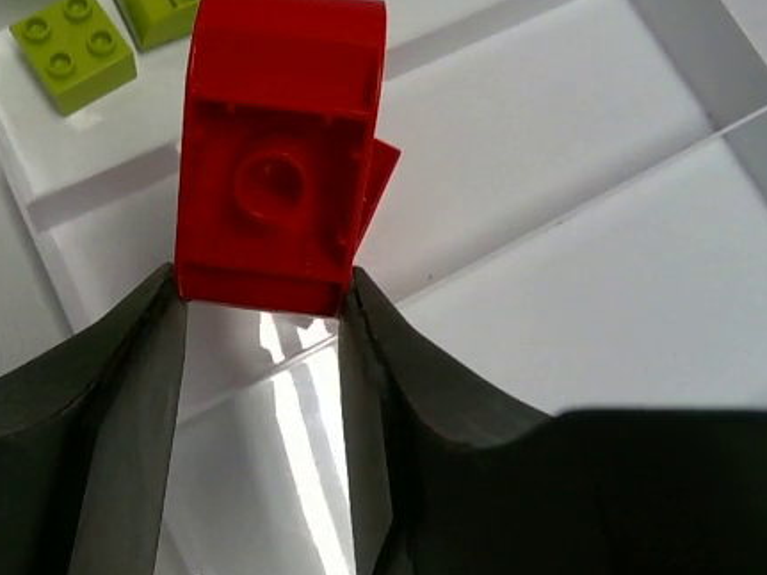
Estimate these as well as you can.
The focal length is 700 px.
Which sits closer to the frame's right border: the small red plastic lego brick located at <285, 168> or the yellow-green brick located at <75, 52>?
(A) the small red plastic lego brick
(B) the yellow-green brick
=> A
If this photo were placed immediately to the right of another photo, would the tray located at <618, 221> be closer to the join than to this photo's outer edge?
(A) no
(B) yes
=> A
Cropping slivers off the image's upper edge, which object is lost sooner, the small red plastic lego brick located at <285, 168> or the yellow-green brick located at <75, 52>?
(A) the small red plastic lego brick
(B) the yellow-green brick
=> B
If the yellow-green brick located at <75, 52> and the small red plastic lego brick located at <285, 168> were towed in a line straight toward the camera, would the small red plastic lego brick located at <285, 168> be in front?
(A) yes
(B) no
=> A
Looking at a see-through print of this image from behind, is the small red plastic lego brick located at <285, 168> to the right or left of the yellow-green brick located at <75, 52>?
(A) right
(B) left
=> B
